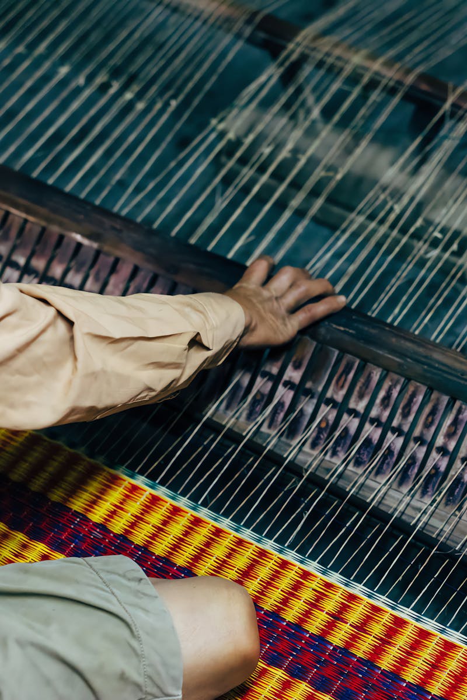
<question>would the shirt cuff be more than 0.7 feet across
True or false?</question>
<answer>false</answer>
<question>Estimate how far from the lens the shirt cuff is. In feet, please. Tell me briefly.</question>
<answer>Roughly 4.9 feet from the viewpoint.</answer>
